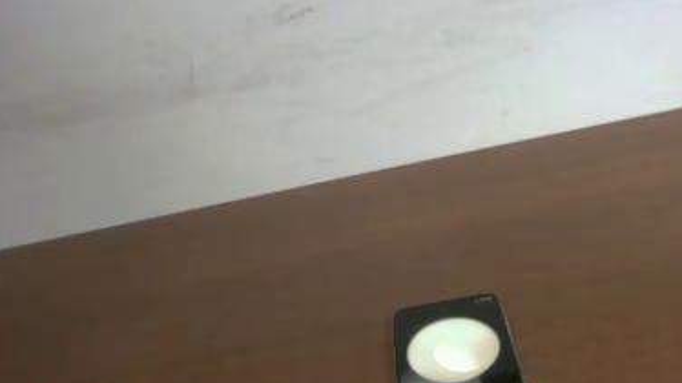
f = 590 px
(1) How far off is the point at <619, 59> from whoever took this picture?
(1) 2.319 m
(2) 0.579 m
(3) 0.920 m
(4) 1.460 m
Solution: 2
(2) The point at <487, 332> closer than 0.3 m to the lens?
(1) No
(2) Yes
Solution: 1
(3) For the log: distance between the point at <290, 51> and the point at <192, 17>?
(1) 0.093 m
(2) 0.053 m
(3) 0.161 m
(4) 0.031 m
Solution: 1
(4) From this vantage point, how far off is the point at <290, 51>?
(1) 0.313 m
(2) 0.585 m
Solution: 2
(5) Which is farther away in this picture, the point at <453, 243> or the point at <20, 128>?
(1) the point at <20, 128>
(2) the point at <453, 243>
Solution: 1
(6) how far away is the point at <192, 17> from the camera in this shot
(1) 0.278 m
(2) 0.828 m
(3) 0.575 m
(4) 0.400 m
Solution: 3
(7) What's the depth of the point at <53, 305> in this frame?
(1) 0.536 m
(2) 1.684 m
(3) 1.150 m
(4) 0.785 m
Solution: 1
